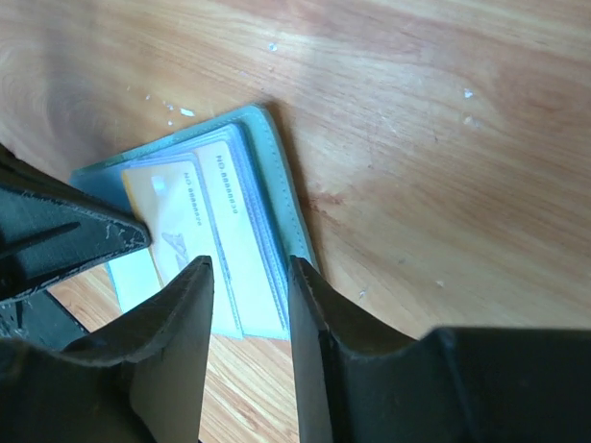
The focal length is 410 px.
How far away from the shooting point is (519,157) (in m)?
0.12

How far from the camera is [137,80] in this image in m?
0.19

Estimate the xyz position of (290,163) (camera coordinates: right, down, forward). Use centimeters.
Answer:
(-0.2, -2.3, 16.2)

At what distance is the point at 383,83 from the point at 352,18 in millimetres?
23

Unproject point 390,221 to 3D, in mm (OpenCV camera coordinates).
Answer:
(33, 0, 148)

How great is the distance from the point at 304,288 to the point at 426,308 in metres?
0.06

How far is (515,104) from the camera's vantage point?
0.12 metres

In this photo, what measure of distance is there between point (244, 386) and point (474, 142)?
6.74 inches

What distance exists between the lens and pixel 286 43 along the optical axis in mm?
146

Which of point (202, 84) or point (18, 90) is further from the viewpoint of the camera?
point (18, 90)

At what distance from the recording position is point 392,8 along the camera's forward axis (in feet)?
0.41

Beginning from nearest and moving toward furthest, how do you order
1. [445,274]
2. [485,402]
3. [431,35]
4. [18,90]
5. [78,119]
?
[485,402], [431,35], [445,274], [78,119], [18,90]

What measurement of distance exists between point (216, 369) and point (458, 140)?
180 millimetres

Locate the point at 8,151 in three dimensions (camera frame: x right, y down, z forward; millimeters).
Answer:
(-149, -36, 197)

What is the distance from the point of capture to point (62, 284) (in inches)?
12.38

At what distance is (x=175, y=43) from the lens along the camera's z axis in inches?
6.80

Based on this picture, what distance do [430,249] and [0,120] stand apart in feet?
1.03

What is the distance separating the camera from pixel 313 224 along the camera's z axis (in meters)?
0.17

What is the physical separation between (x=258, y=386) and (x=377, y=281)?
101 millimetres

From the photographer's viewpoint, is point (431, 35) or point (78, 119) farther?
point (78, 119)

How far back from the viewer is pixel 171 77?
180 millimetres

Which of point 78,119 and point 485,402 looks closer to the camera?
point 485,402

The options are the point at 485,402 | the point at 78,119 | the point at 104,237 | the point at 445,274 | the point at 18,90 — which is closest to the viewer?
the point at 485,402
